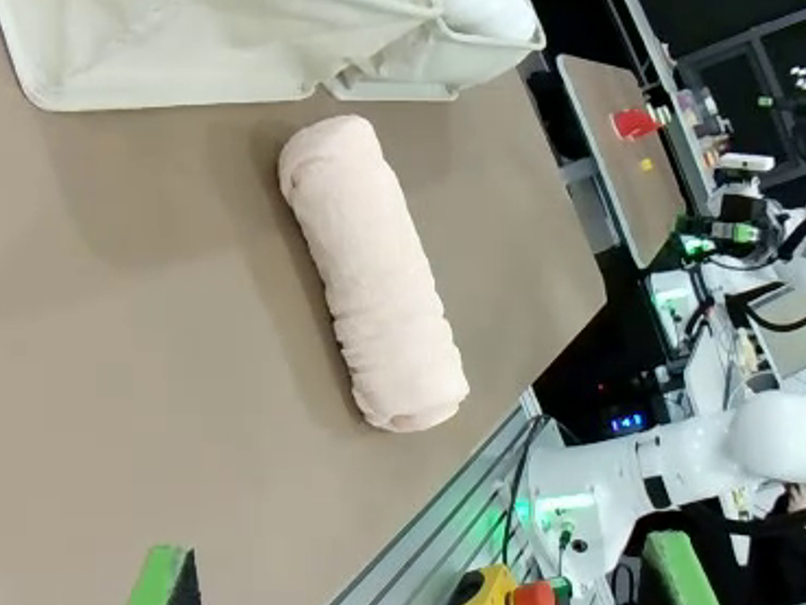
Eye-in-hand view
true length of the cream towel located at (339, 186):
8.4 inches
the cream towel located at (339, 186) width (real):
2.7 inches
